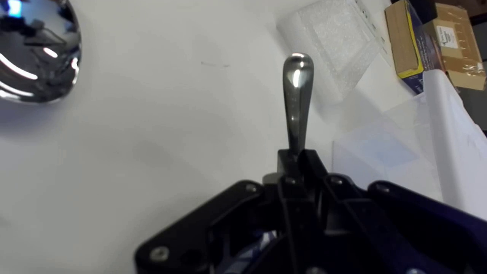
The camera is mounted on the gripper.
The spoon: how wide, in m? -> approx. 0.016 m
How long would the spoon be if I held it up to a ruler, in m? -> approx. 0.063 m
